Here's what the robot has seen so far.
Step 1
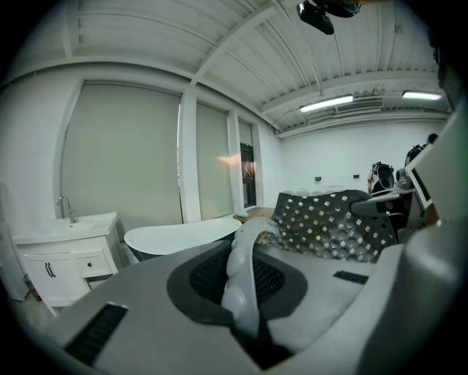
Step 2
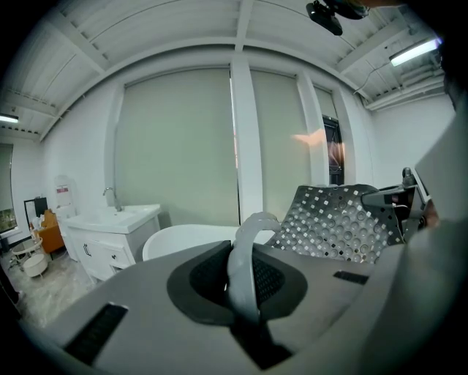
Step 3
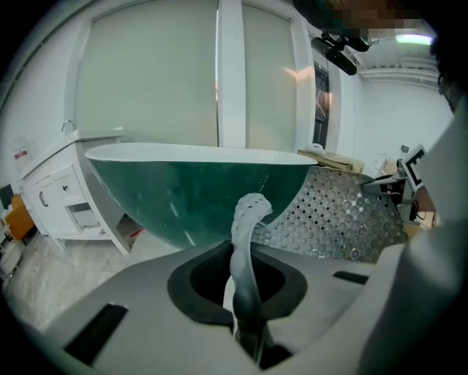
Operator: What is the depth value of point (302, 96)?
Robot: approx. 1.01 metres
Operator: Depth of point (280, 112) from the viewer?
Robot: approx. 1.11 metres
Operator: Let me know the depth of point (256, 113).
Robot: approx. 1.04 metres
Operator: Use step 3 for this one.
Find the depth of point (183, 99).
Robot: approx. 0.79 metres
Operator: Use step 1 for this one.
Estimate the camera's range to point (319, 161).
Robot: approx. 2.87 metres
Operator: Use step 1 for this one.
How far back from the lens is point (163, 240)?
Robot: approx. 1.03 metres
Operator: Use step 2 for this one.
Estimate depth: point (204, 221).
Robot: approx. 1.21 metres
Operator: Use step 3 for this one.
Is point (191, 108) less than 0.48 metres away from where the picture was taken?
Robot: no
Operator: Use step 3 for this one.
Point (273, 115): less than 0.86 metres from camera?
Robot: no
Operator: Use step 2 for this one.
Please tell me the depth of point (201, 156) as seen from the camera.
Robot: approx. 1.15 metres
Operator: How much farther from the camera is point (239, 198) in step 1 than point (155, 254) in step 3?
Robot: 1.82 metres
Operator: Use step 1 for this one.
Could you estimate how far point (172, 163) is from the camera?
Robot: approx. 1.43 metres
